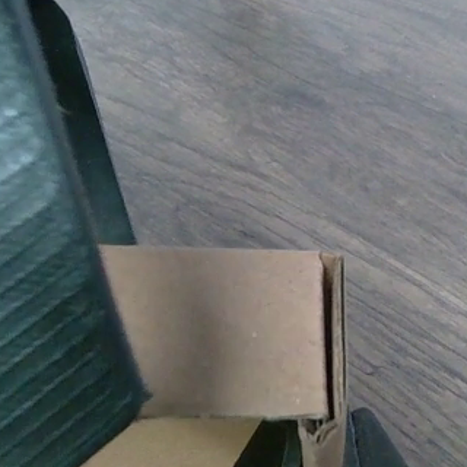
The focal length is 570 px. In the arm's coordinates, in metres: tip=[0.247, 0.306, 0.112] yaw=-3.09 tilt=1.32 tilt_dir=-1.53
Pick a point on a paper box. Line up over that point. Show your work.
Paper box: pixel (234, 332)
Going straight down, the gripper lands at: (317, 443)
Offset right in the picture ≈ -0.012 m
Offset up in the picture ≈ -0.002 m
Picture right, in the arm's axes = (cos(yaw), sin(yaw)) = (cos(-3.09), sin(-3.09)) = (-0.999, -0.052)
Picture up, in the arm's axes = (-sin(yaw), cos(yaw)) = (0.052, -0.999)
Move = offset right × picture right + offset up × picture up = -0.012 × (-0.999, -0.052) + (-0.002) × (0.052, -0.999) = (0.012, 0.003) m
New position = tip + move = (0.247, 0.306) + (0.012, 0.003) = (0.259, 0.309) m
Distance to move = √(0.012² + 0.003²) = 0.012 m
Lined up before moving (within 0.02 m)? 0.012 < 0.02, so yes
